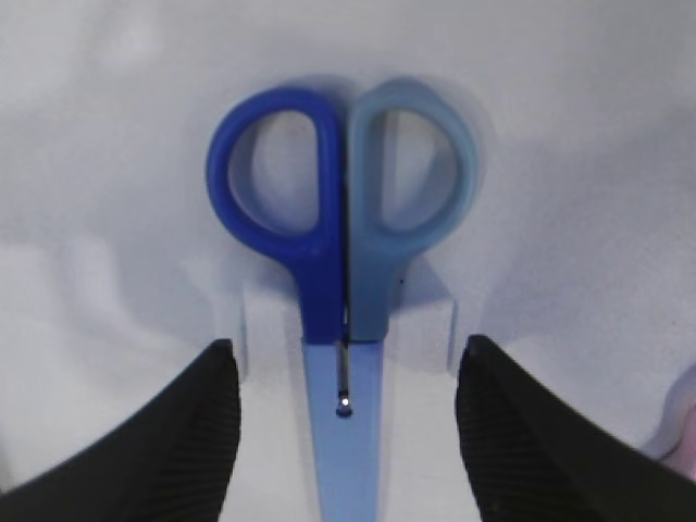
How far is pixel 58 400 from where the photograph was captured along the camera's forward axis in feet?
0.44

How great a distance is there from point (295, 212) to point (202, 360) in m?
0.04

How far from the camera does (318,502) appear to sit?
0.14 m

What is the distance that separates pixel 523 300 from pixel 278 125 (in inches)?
2.60

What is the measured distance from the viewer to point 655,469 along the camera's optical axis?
7.0 cm

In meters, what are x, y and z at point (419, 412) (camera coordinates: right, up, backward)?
(0.017, -0.043, -0.133)

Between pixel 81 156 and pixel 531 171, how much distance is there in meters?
0.09

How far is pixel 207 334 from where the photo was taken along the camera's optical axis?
0.12m

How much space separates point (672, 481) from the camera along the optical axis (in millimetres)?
67

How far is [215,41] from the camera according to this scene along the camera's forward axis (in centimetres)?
10.0

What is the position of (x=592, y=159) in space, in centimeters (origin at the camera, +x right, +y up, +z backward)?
(4.8, 1.6, -10.8)

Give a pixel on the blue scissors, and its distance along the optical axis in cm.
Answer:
[343, 218], 10.9 cm

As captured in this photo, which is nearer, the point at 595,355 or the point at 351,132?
the point at 351,132

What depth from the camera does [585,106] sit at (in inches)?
4.08

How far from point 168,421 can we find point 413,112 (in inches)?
2.73

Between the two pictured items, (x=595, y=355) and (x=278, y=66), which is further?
(x=595, y=355)

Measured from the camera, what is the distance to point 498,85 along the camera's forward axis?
10.2 cm
